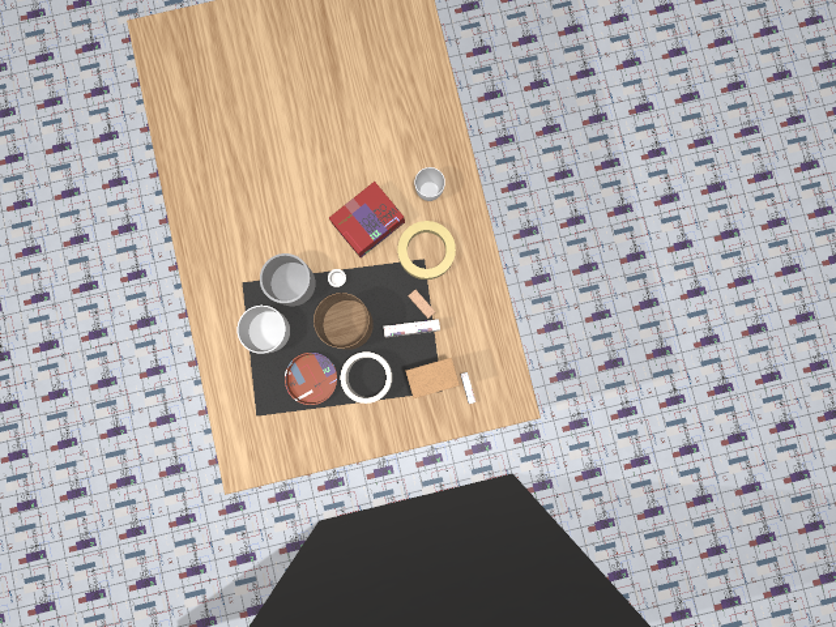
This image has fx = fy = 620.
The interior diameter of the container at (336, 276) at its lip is 27 mm.
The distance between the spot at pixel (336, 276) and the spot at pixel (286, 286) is 98 mm.
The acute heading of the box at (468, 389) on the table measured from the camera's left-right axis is 75 deg.
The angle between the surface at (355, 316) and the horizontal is 0 deg.
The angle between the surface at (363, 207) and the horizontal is 0 deg.
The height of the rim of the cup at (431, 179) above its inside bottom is 58 mm.
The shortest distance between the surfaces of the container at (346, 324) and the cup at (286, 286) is 40 mm.
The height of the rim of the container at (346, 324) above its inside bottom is 103 mm.
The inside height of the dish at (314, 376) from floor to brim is 17 mm.
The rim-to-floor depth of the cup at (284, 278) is 66 mm.
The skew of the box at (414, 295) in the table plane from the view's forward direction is 40 deg.
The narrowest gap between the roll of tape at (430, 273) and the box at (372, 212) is 16 mm.
